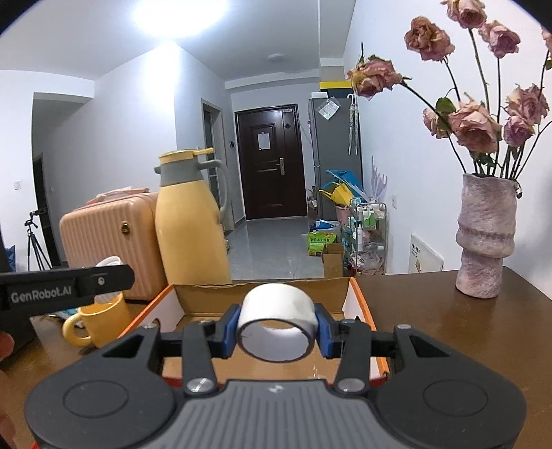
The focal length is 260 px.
Operator: If I drew a straight line from the open cardboard box near (358,304) to the vase near (486,238), how long would it be? Tell me briefly.
Robot: 28.7 centimetres or so.
Operator: I'm wondering how far the brown table near (448,331) is from the point at (128,296). Tell me briefly.
Robot: Somewhere around 65.9 centimetres.
Operator: what is distance of the open cardboard box near (358,304) to the camera
Tell me briefly.
Robot: Close to 35.1 centimetres.
Operator: Say the depth of the brown table near (448,331). Tell me briefly.
Robot: Around 33.7 centimetres.
